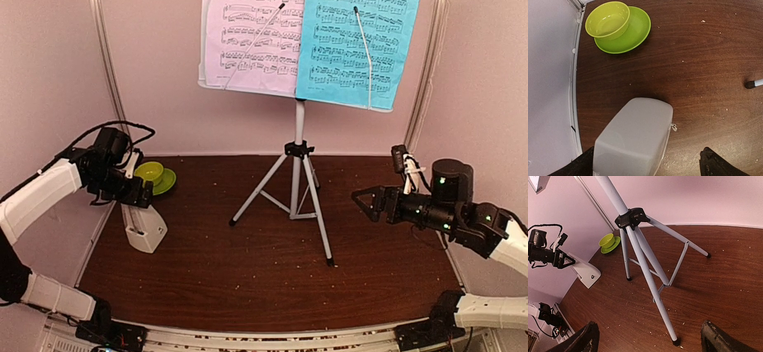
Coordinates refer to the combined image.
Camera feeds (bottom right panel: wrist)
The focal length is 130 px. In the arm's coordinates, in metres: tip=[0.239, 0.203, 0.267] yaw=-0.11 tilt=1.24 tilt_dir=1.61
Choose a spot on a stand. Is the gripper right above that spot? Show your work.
Stand: pixel (640, 249)
Spot straight below the gripper: (689, 349)
Error right in the picture ≈ -0.026 m
Error up in the picture ≈ 0.146 m
Picture right, in the arm's axes = (cos(yaw), sin(yaw)) = (cos(-0.11), sin(-0.11)) = (0.994, -0.110)
Picture up, in the arm's axes = (-sin(yaw), cos(yaw)) = (0.110, 0.994)
Move = error right × picture right + error up × picture up = -0.026 × (0.994, -0.110) + 0.146 × (0.110, 0.994) = (-0.010, 0.148) m
New position = tip + move = (0.239, 0.203) + (-0.010, 0.148) = (0.229, 0.351) m
Length of the move = √((-0.010)² + 0.148²) = 0.148 m
Lined up (within 0.02 m)? 0.148 ≥ 0.02, so no
